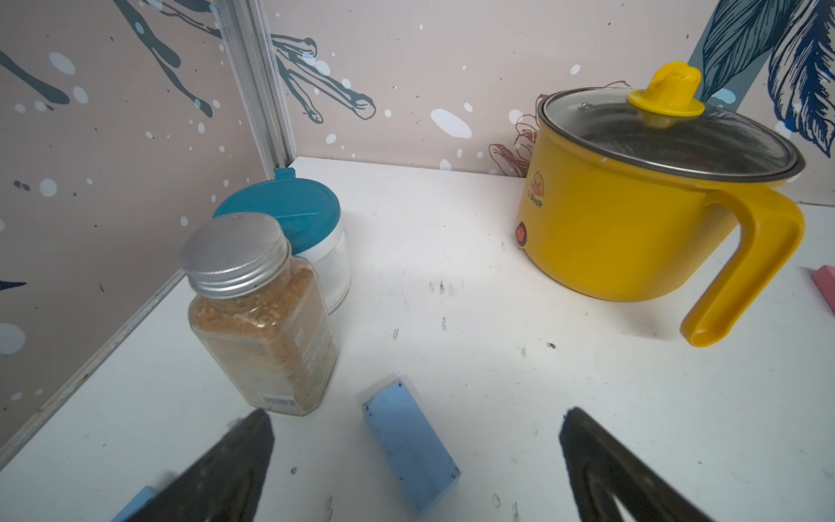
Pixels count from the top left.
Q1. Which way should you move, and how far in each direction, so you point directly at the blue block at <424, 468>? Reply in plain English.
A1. 5 millimeters to the right and 77 millimeters down.

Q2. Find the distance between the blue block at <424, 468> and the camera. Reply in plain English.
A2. Depth: 156 millimeters.

